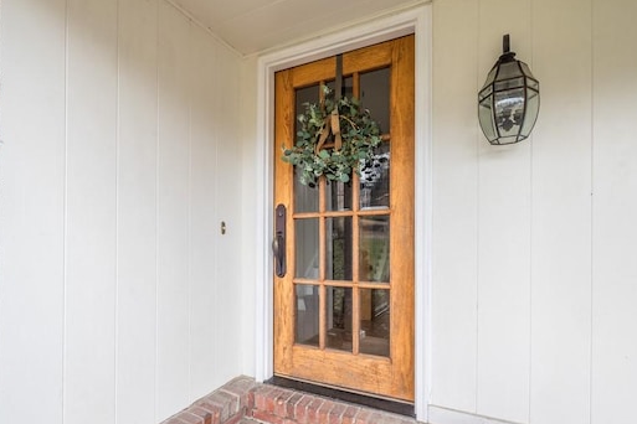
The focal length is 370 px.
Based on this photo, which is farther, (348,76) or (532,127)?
(348,76)

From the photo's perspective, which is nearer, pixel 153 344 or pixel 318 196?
pixel 153 344

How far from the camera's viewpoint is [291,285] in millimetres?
2194

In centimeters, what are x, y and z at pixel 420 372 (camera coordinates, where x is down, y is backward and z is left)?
(78, -181, -48)

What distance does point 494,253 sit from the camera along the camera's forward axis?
66.8 inches

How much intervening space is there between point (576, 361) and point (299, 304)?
4.32ft

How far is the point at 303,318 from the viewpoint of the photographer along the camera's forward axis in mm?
2176

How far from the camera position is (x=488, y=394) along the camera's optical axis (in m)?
1.69

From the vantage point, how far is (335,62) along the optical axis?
213cm

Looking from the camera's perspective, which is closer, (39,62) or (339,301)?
(39,62)

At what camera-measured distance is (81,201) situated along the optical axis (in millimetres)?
1347

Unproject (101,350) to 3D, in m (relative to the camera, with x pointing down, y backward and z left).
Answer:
(0.56, -1.42, 0.88)

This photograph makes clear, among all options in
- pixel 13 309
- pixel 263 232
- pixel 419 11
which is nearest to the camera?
pixel 13 309

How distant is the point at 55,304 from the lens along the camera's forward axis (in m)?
1.25

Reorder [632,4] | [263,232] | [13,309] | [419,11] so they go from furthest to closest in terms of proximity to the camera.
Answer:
[263,232] > [419,11] > [632,4] > [13,309]

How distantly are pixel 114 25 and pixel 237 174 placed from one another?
0.99 m

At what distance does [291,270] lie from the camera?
2200mm

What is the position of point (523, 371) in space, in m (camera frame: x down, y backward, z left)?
(0.68, -1.64, -0.87)

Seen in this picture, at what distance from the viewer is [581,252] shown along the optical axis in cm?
156

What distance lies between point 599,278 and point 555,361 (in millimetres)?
383

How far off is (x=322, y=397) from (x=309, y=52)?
6.33 feet

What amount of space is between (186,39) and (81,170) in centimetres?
93

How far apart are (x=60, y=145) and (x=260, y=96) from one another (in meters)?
1.23
